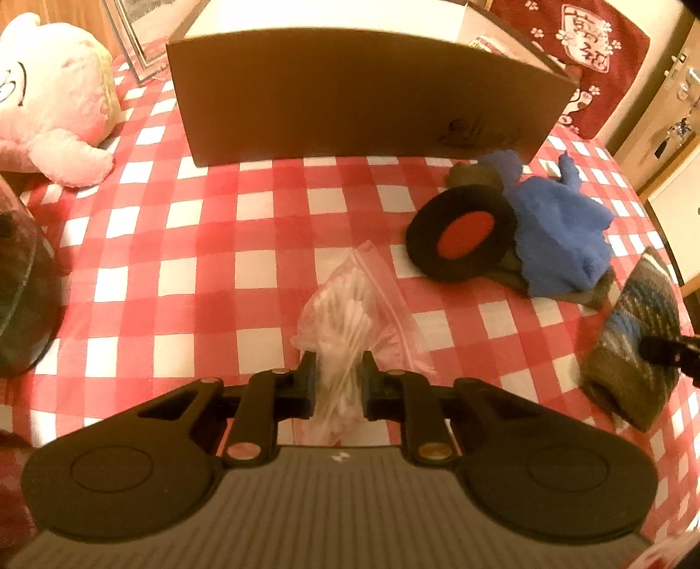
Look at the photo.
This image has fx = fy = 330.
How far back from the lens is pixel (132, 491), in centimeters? 4.1 cm or so.
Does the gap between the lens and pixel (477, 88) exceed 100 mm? Yep.
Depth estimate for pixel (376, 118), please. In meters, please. 0.236 m or so.
